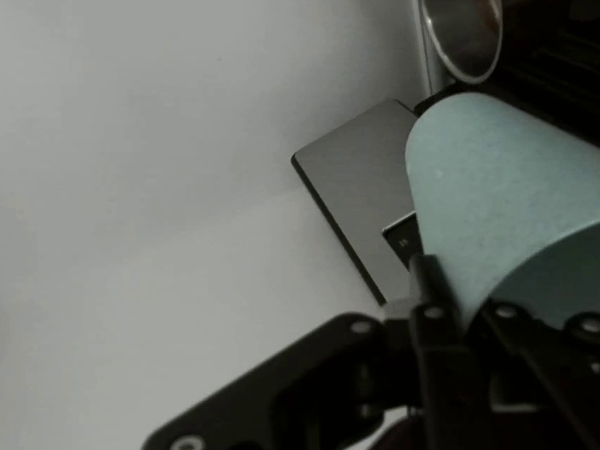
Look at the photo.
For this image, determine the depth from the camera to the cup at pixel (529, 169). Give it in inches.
5.8
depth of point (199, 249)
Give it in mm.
901
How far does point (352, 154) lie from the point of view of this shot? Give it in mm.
704
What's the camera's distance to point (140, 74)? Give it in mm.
754
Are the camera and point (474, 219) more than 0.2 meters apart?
no
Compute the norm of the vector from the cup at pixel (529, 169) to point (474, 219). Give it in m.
0.023
